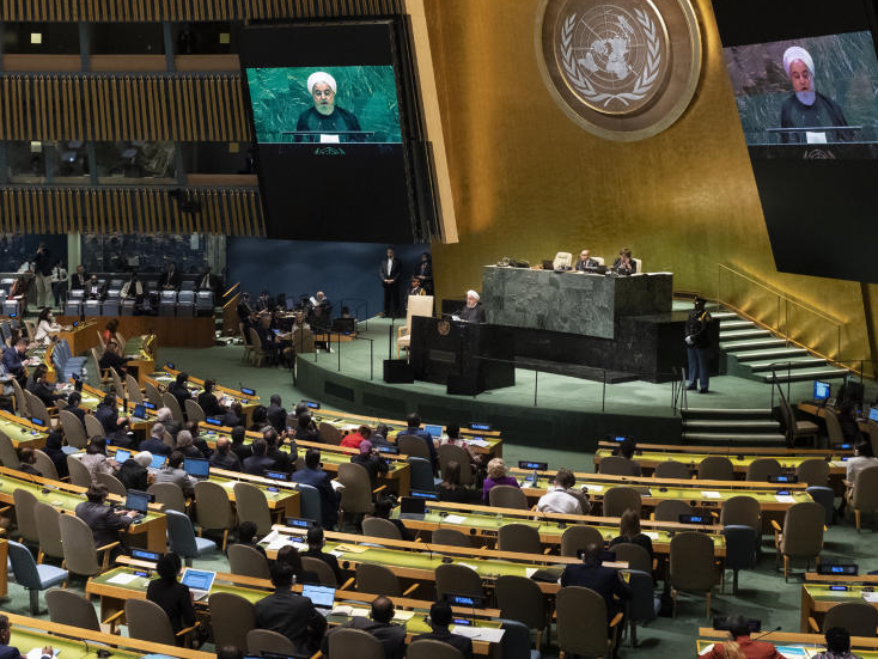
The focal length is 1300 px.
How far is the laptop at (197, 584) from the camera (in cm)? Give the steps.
Endpoints: (180, 581), (214, 581)
Physical size ≈ 24.0 cm
Size in pixels = 214 - 180 = 34 px
Depth = focal length · physical size / size in pixels = 1300 · 24.0 / 34 = 917.6 cm
